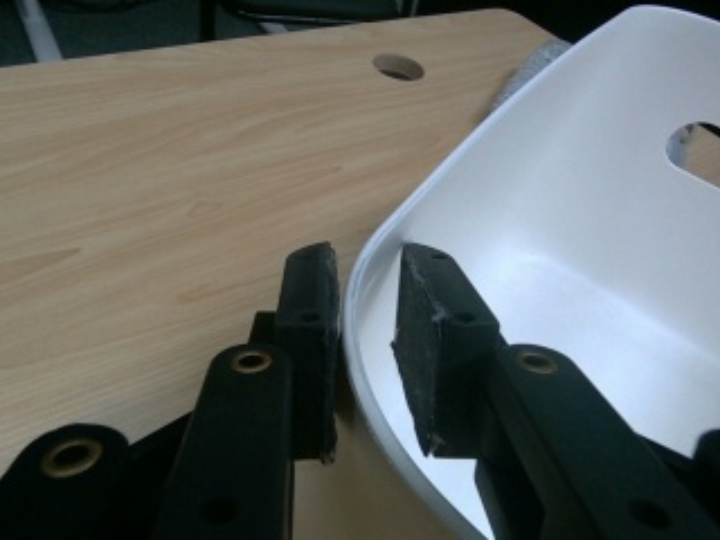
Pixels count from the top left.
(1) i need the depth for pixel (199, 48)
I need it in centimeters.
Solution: about 40.9 cm
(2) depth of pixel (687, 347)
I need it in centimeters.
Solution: about 27.4 cm
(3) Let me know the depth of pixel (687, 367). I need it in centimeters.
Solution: about 26.8 cm
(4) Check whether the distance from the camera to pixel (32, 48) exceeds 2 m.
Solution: no
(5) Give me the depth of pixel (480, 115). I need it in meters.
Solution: about 0.431 m
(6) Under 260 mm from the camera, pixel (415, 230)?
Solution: yes
